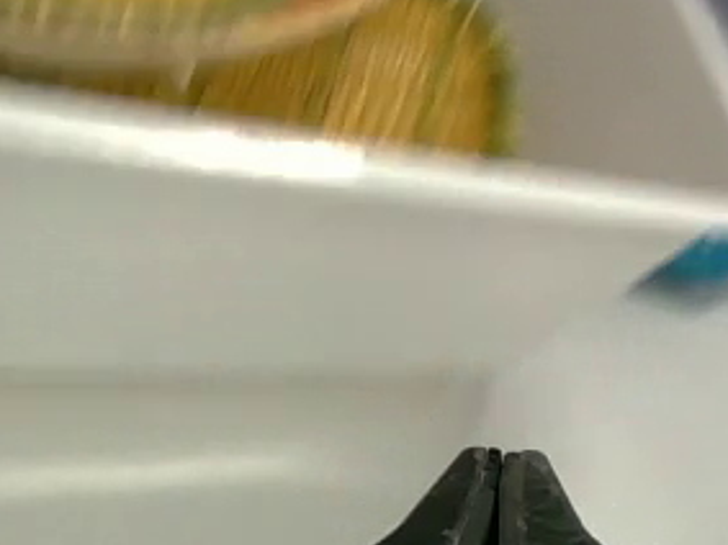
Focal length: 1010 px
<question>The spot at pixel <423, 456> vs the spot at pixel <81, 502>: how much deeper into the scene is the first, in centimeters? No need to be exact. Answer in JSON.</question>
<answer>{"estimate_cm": 7}</answer>
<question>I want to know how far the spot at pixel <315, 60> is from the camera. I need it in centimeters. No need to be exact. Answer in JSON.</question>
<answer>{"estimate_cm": 44}</answer>
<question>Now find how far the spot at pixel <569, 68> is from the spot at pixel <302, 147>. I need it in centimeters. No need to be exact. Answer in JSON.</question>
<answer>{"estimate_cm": 24}</answer>
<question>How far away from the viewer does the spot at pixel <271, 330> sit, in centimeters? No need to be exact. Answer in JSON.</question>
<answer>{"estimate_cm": 36}</answer>
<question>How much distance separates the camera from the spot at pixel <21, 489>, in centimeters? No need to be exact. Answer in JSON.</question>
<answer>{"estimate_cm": 35}</answer>
